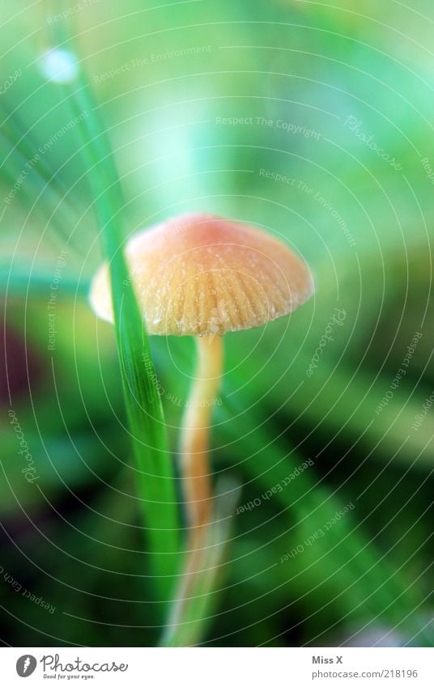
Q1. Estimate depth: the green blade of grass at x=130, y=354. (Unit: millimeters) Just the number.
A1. 54

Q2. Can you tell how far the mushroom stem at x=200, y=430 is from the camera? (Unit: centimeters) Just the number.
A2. 5.8

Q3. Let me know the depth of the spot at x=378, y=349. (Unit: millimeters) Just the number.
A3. 61

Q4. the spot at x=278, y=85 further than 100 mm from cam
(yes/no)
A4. no

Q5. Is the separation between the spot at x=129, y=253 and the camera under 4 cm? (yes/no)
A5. no

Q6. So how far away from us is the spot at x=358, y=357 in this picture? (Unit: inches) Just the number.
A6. 2.4

